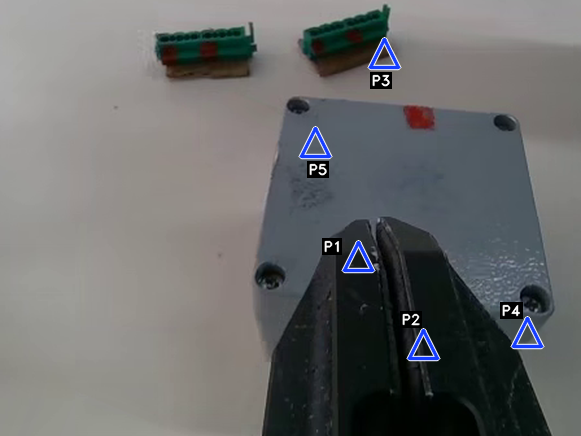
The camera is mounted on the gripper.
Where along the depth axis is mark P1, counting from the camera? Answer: About 75 millimeters.
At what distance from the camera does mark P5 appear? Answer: About 145 millimeters.
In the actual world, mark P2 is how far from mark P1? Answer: About 18 millimeters.
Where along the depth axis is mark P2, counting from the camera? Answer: About 61 millimeters.
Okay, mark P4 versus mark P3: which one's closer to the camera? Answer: Mark P4.
